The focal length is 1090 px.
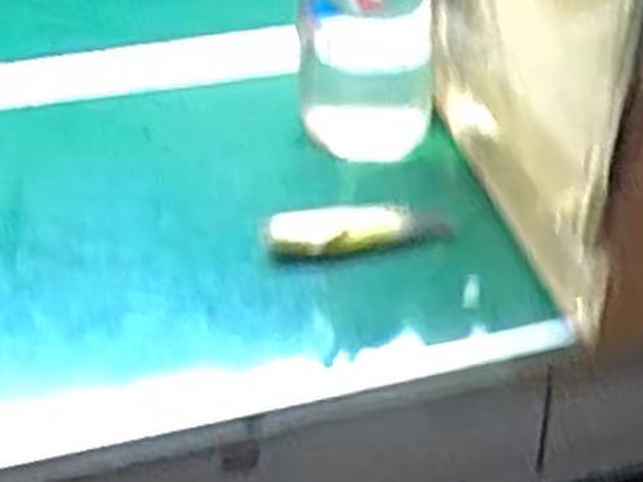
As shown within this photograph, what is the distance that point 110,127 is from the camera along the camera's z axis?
30.31 inches

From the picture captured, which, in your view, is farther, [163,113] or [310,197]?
[163,113]

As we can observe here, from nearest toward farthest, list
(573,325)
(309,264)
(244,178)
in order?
(573,325) → (309,264) → (244,178)

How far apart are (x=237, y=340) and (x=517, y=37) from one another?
27.3cm

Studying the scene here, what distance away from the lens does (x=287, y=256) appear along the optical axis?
616 mm

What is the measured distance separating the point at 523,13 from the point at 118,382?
13.13 inches

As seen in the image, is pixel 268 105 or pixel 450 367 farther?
pixel 268 105

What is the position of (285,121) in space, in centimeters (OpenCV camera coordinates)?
(-2.5, -8.3, 75.5)

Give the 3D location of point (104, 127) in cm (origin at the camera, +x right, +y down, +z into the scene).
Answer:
(-15.2, -8.0, 77.2)

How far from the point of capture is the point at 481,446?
61.2 cm

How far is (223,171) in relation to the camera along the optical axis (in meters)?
0.705

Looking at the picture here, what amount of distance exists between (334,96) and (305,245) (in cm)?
17.9

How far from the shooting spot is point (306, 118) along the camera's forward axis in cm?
75.7

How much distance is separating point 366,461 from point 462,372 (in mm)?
78

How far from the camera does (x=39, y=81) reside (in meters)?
0.841

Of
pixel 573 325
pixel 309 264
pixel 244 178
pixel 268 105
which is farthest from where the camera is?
pixel 268 105

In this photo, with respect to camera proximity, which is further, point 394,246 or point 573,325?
point 394,246

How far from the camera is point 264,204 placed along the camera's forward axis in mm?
660

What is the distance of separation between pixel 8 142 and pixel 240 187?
0.187m

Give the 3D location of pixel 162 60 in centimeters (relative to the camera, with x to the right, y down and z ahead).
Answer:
(-12.3, -14.0, 84.6)

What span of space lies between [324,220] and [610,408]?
209 millimetres

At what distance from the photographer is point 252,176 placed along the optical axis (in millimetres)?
688

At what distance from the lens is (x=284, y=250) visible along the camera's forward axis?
61.6cm
